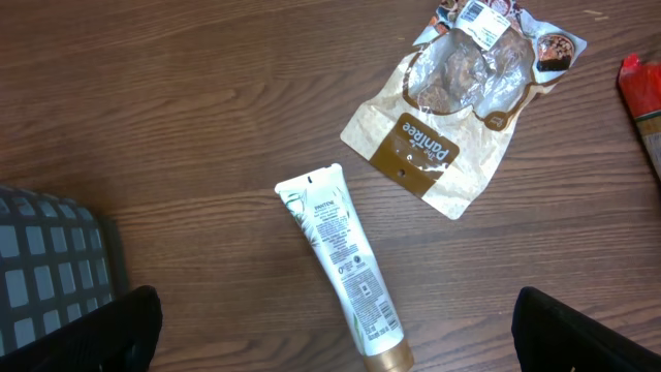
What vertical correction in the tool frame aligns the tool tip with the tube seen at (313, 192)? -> 8.6 centimetres down.
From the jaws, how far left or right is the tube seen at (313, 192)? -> 2.0 centimetres to the left.
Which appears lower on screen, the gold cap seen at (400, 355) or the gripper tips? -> The gold cap seen at (400, 355).
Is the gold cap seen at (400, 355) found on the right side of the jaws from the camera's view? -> Yes.
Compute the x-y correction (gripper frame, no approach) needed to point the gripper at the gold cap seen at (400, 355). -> 6.4 centimetres to the right and 20.8 centimetres down.
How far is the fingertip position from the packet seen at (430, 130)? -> 29.5 centimetres.
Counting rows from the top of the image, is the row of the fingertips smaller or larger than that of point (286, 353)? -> Smaller.
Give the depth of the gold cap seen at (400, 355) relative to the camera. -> 31.4 centimetres.
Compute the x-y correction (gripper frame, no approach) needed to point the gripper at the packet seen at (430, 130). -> 10.3 centimetres to the right and 3.1 centimetres down.
